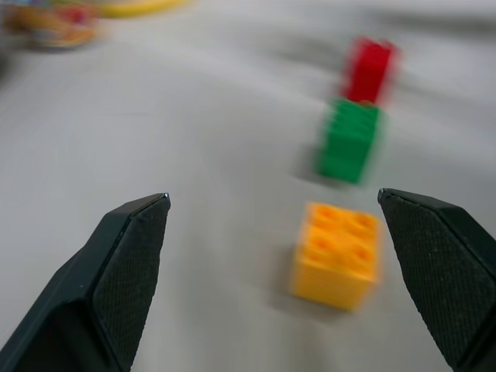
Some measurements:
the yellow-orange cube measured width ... 3 cm
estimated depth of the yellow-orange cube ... 12 cm
